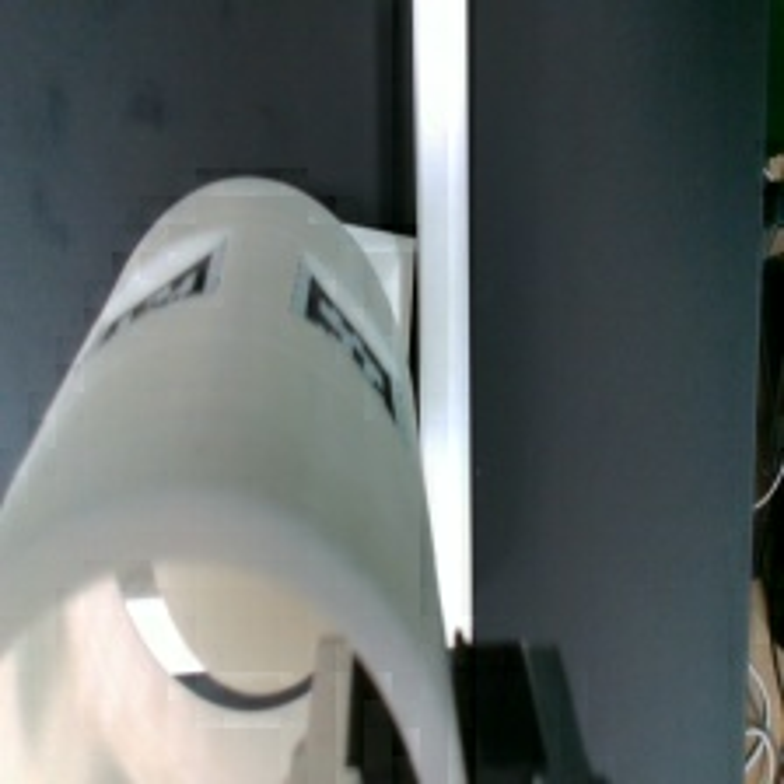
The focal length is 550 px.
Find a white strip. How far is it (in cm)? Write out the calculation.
Pixel: (439, 250)
Edges: (423, 318), (468, 318)
Span in the image = 468 - 423 = 45 px
True span ~ 2.0 cm
Depth = focal length * true span / span in the image = 550 * 2.0 / 45 = 24.4 cm
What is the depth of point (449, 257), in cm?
23.6
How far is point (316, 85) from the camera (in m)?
0.259
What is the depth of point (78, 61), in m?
0.255
